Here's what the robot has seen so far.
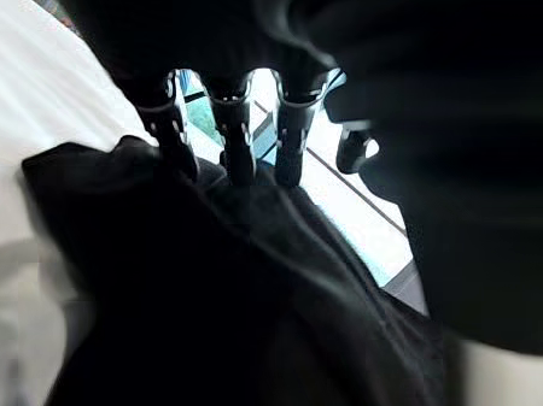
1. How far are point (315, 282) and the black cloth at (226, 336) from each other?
About 3.8 centimeters.
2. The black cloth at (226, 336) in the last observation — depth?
About 12.2 centimeters.
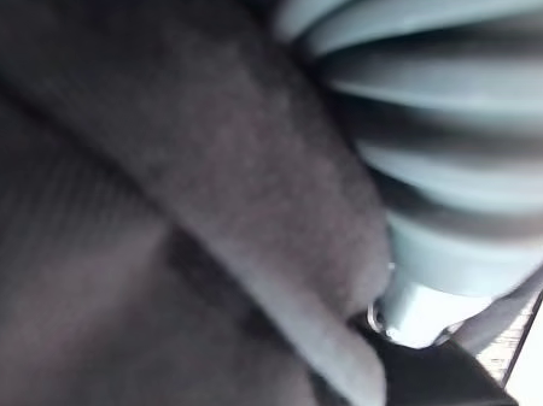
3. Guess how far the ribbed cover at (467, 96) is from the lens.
About 6.4 centimeters.
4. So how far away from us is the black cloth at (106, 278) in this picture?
About 5.5 centimeters.
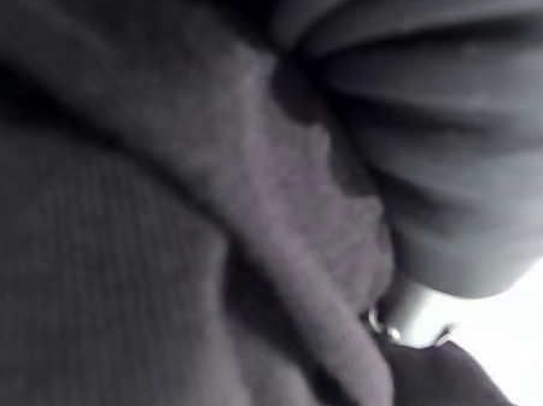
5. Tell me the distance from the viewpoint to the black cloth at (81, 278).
About 5.1 centimeters.
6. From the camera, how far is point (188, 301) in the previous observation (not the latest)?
About 6.4 centimeters.
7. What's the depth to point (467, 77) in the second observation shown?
About 6.2 centimeters.
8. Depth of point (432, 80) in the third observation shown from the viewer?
About 6.3 centimeters.
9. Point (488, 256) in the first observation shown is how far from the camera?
About 6.2 centimeters.
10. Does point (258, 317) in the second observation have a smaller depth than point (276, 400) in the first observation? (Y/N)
Y.
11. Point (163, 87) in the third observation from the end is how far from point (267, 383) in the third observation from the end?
About 9.6 centimeters.
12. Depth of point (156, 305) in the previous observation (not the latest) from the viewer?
About 6.1 centimeters.
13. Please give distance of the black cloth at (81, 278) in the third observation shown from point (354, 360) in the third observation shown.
About 5.2 centimeters.
